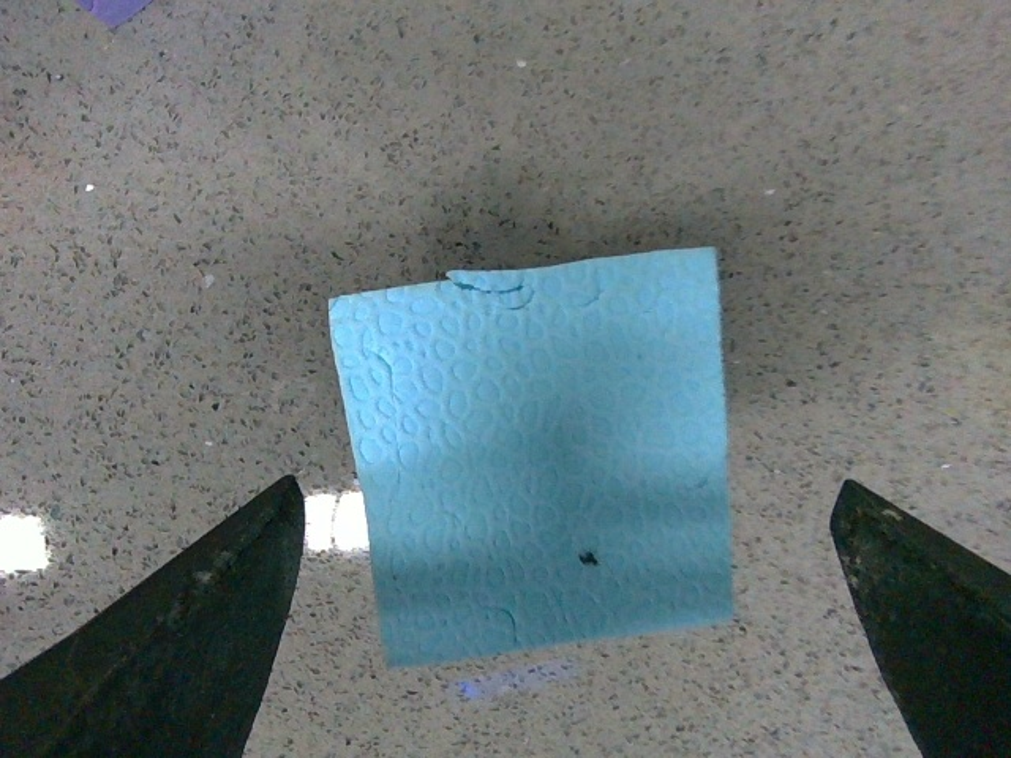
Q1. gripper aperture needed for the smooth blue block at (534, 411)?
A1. 5.8 centimeters

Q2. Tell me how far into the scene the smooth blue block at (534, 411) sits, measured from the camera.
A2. Depth: 9.8 centimeters.

